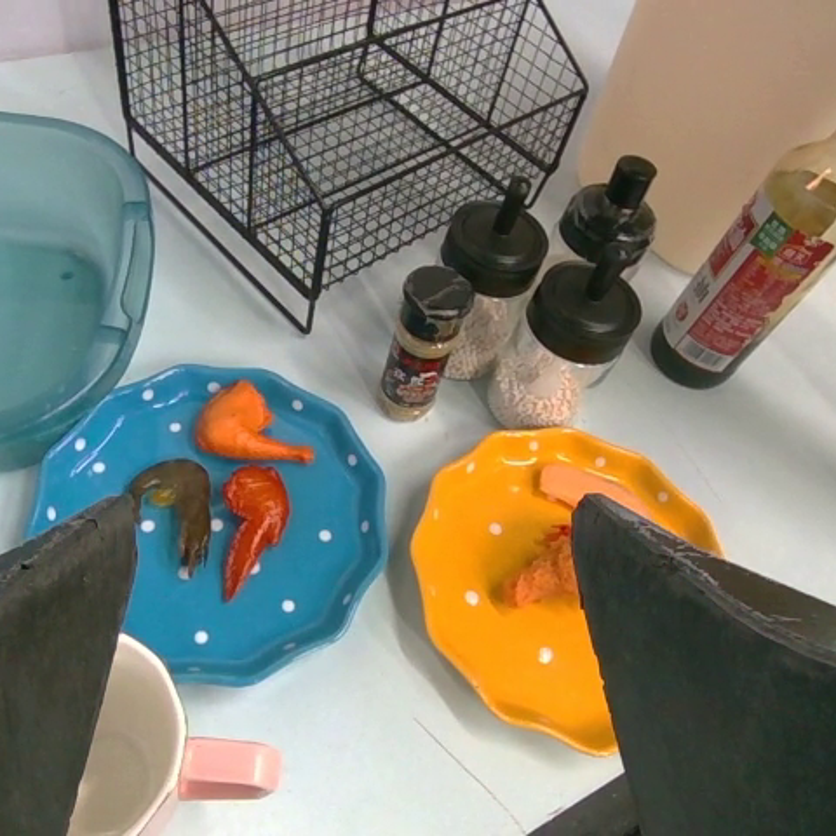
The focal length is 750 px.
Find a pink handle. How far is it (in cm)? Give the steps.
Location: (229, 767)
Edge pixels: (182, 769), (279, 769)
Span in pixels = 279 - 182 = 97 px
True span ~ 3.7 cm
Distance from the camera = focal length * true span / span in pixels = 750 * 3.7 / 97 = 28.6 cm
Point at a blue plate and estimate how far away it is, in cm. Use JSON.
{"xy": [223, 643], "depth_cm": 39.3}
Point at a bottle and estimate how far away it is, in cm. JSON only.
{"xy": [814, 208], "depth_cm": 42.4}
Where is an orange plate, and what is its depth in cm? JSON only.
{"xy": [521, 653], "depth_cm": 41.4}
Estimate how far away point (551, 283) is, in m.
0.434
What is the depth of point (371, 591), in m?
0.430
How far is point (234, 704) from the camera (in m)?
0.385
